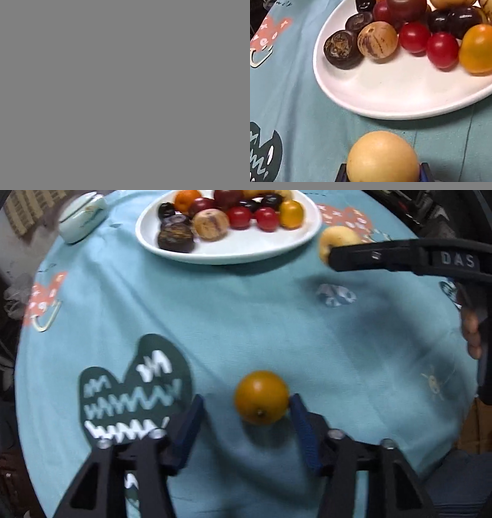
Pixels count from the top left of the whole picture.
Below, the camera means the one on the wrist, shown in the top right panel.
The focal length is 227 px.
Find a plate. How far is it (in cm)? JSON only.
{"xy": [407, 93], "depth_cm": 20.7}
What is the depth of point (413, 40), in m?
0.208
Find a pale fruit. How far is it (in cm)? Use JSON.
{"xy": [383, 165], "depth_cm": 10.0}
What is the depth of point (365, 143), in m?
0.106
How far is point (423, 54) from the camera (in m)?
0.222
